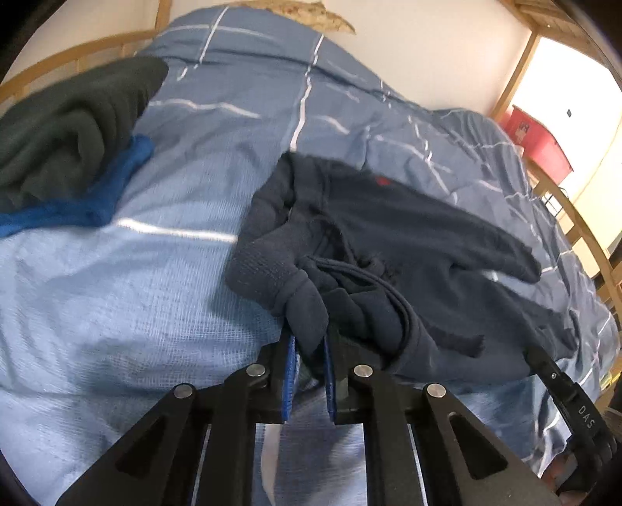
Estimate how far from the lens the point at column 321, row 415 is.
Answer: 11.0 cm
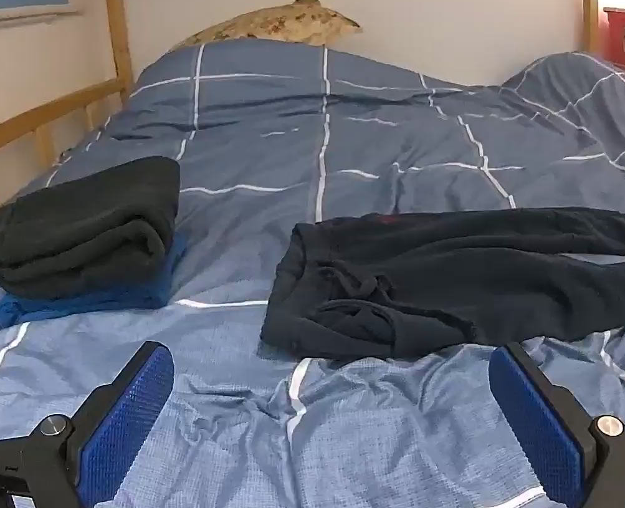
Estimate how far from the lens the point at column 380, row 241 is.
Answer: 42.9 cm
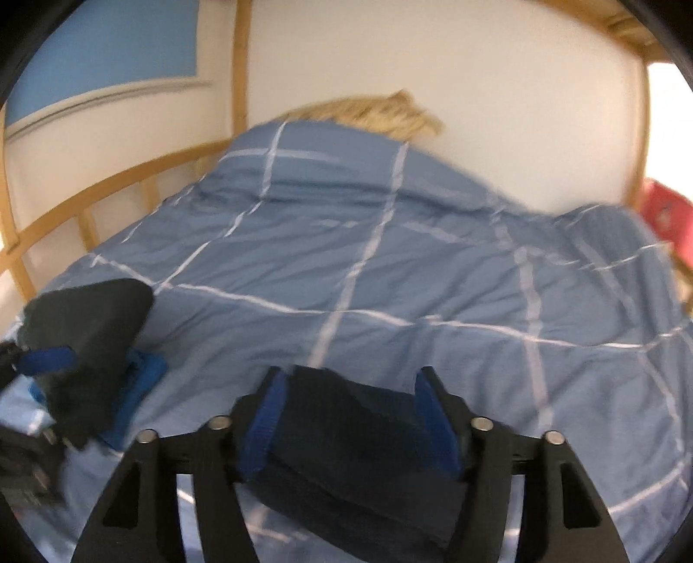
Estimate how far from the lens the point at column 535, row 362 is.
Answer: 31.3 cm
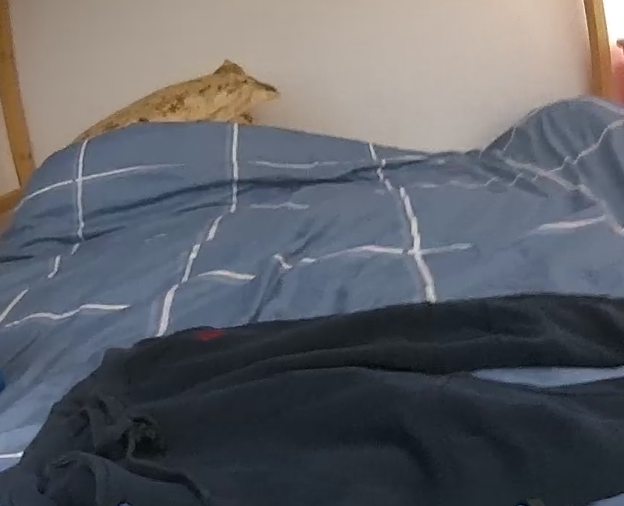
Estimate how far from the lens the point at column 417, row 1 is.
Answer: 118.3 cm
